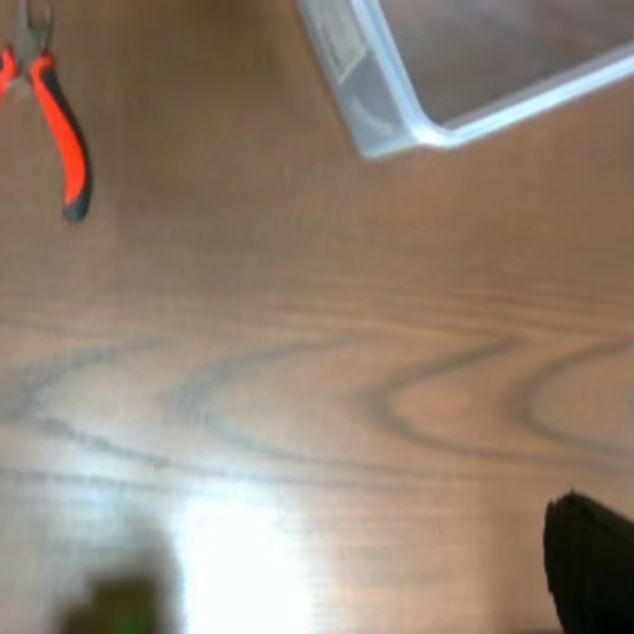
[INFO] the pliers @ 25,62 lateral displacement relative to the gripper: 12.3 centimeters left.
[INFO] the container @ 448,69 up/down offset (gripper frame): 5.6 centimeters up.
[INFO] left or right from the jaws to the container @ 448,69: Right.
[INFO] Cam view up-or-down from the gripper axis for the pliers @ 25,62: Up.
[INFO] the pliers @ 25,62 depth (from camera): 28.7 centimeters.
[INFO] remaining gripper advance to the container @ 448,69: 29.2 centimeters.
